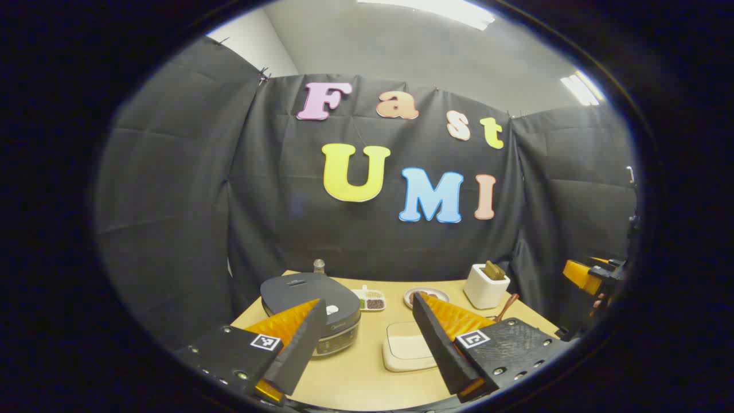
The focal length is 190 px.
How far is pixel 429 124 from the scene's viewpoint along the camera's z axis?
94.6cm

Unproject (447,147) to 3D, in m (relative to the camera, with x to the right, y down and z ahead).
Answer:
(0.471, -0.434, 0.957)

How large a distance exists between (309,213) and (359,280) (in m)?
0.484

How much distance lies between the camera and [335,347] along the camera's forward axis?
33.1 cm

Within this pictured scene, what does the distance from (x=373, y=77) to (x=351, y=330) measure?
1.456 m

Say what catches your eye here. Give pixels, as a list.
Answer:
- small pale button (332, 310)
- pale wooden table (356, 373)

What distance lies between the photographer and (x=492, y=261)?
999mm

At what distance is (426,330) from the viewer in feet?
0.354

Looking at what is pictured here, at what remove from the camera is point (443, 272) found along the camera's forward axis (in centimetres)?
98.4

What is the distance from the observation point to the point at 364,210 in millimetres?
944

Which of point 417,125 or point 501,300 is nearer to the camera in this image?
point 501,300

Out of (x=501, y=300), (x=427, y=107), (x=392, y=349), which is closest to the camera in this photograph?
(x=392, y=349)

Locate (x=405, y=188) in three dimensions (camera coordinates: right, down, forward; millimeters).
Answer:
(198, -138, 952)

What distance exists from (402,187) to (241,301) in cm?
130.5

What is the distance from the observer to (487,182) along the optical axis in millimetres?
980

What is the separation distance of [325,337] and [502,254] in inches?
49.31

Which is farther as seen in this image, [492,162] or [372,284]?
[492,162]

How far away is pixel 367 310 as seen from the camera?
0.631 metres
